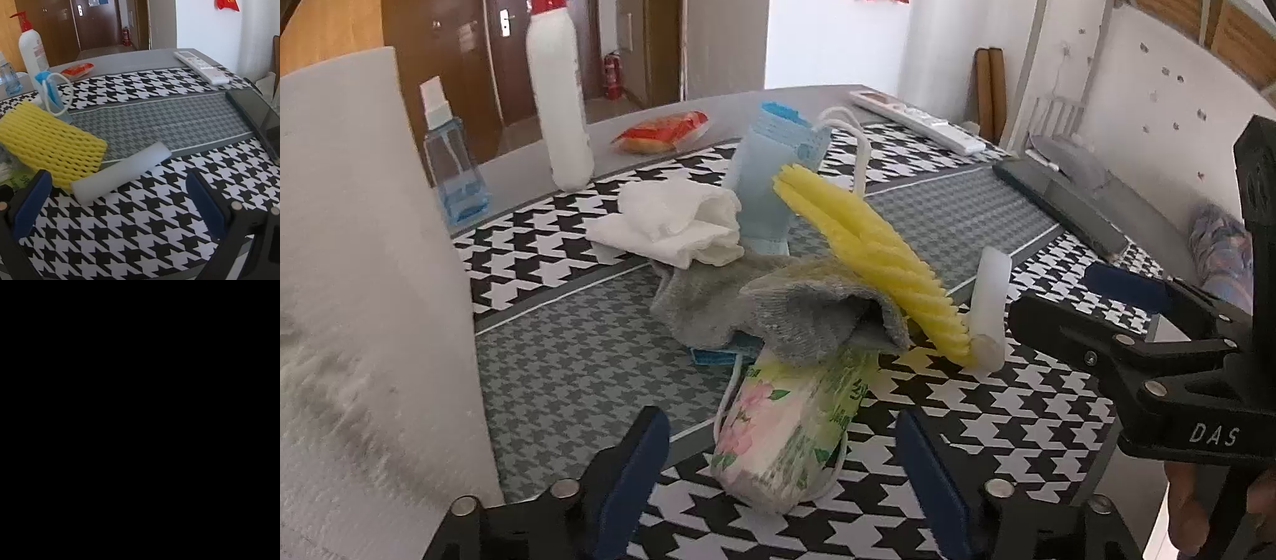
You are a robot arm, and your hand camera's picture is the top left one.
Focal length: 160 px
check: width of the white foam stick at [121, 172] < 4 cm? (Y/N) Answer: Y.
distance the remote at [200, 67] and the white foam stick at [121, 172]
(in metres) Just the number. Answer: 0.280
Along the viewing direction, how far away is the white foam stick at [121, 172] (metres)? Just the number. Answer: 0.152
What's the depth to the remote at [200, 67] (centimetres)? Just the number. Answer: 29.9
